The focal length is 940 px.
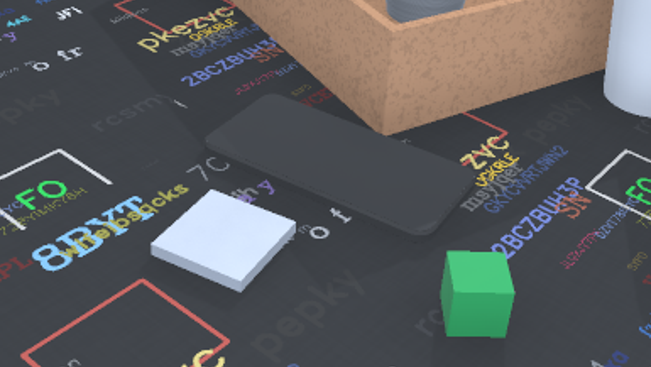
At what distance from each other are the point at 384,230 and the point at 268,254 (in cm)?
6.9

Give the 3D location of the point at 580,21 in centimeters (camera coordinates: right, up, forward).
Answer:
(17.7, 11.2, 63.5)

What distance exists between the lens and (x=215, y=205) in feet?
1.698

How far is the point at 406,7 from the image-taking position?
2.297 feet

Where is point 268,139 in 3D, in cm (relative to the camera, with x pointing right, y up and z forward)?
(-3.4, 2.7, 56.9)

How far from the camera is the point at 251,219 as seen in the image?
510mm

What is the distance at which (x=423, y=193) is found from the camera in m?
0.534

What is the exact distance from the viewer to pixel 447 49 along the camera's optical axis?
58.0 centimetres

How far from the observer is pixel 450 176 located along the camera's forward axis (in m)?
0.548

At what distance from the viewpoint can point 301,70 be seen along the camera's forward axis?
654 millimetres

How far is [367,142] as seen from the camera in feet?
1.875

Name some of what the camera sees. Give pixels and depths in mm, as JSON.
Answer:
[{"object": "cube", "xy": [475, 293], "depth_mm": 441}]
